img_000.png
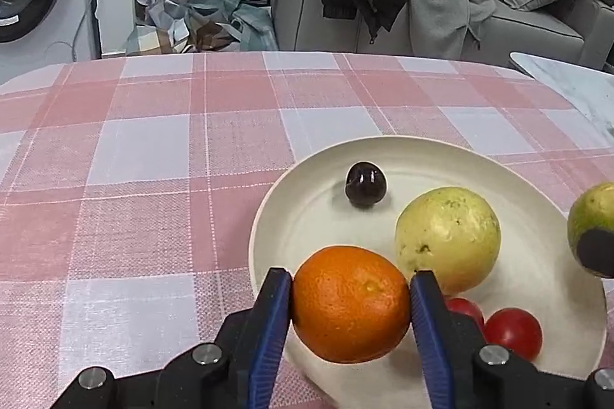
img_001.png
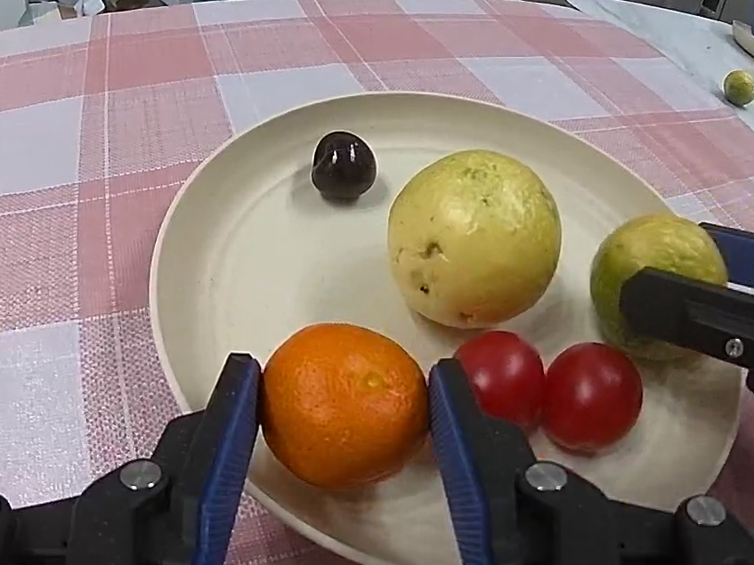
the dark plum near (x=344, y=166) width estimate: 26mm
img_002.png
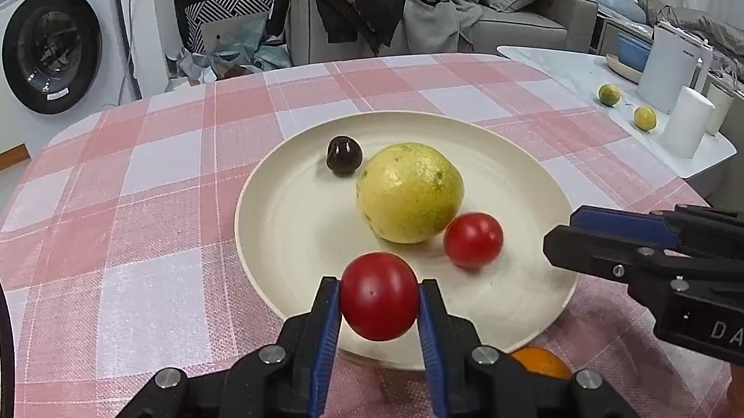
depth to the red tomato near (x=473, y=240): 166mm
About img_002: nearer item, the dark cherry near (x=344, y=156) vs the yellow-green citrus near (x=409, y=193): The yellow-green citrus
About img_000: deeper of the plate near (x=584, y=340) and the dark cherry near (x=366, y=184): The dark cherry
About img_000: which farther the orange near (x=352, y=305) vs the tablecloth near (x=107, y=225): The tablecloth
